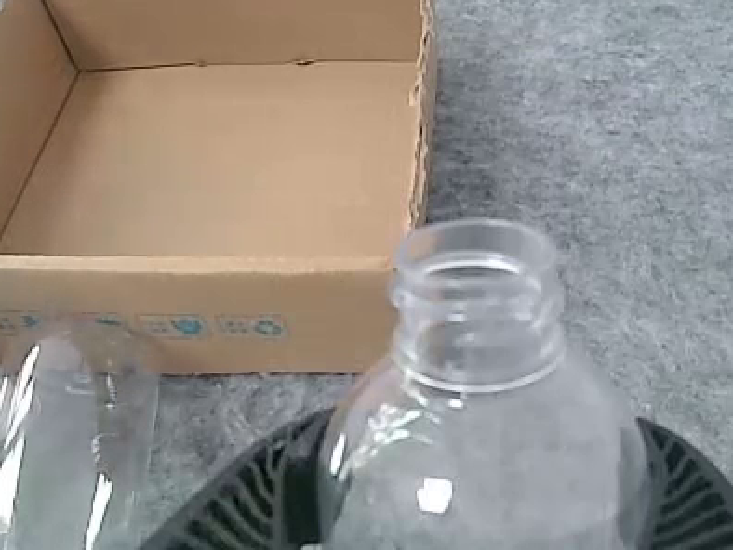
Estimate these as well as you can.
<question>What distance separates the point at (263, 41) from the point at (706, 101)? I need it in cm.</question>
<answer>18.5 centimeters</answer>
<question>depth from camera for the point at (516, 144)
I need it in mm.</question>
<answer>311 millimeters</answer>
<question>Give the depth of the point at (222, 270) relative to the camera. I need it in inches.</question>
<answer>9.0 inches</answer>
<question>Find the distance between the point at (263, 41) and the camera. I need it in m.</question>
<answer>0.368 meters</answer>
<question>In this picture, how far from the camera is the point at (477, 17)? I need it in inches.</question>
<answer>14.6 inches</answer>
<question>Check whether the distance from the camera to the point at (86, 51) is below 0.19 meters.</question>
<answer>no</answer>
